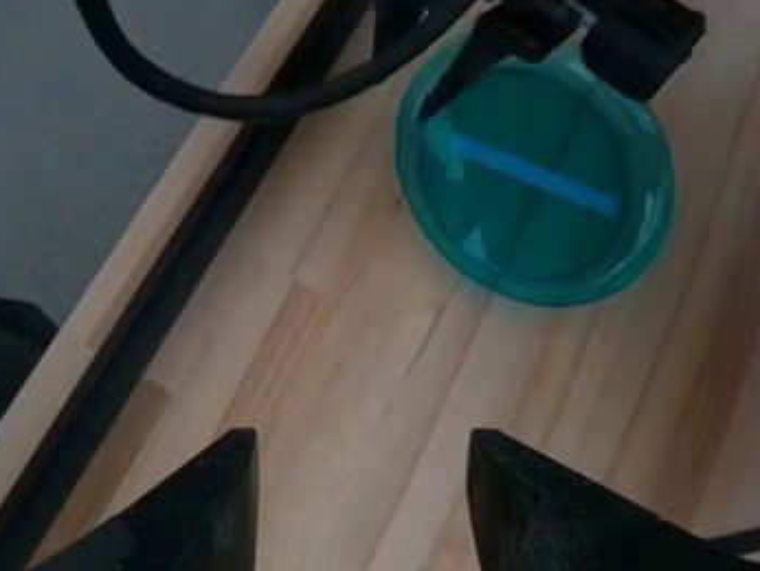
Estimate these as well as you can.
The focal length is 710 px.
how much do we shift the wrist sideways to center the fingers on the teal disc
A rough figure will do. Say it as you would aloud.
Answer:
right: one hundred eleven millimetres
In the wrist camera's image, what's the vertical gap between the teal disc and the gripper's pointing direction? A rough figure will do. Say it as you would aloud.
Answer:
up: ten millimetres
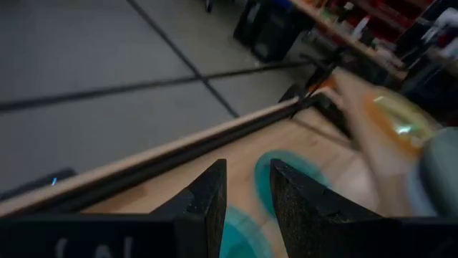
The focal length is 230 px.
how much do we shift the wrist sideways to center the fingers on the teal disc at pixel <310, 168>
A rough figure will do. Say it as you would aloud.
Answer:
right: one hundred thirty-five millimetres
